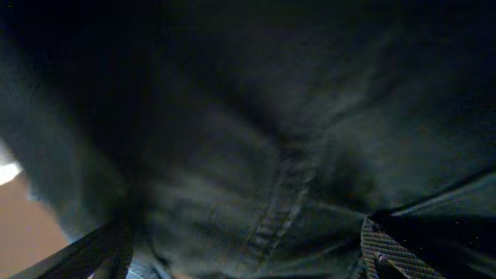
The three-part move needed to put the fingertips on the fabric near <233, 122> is 5 mm left, 36 mm up and 18 mm forward.
